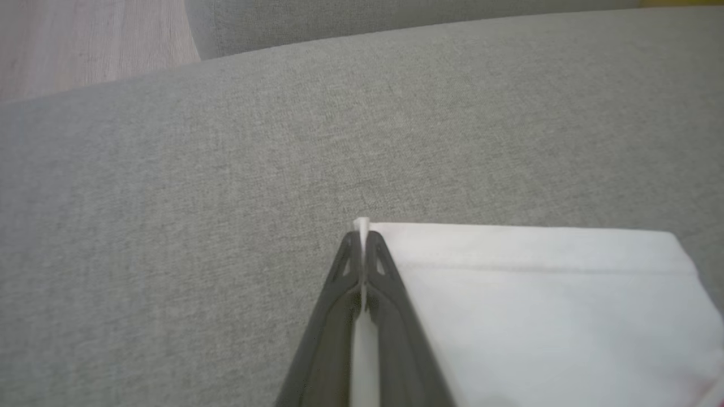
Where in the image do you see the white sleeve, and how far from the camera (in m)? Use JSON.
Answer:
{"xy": [537, 294], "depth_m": 0.096}

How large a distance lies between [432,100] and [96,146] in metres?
0.158

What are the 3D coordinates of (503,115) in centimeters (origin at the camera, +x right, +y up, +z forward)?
(6.7, 4.8, 13.0)

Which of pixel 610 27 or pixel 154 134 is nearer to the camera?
pixel 154 134

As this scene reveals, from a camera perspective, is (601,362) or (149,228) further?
(149,228)

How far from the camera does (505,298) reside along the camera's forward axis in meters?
0.095

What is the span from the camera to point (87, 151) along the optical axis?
0.121 metres

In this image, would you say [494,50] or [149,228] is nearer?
[149,228]

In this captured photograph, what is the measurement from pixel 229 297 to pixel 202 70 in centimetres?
11.8

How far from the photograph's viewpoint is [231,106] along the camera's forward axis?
0.428 feet

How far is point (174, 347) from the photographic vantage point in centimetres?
9.3

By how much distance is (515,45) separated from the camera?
6.00 inches

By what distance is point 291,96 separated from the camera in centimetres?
13.3

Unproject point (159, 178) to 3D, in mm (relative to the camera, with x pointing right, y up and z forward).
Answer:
(-86, 16, 116)

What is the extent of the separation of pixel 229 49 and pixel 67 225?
0.230 meters

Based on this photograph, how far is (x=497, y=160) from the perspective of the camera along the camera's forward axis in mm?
121

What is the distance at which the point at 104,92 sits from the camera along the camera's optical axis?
13.5 cm

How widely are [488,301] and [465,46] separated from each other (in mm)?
137
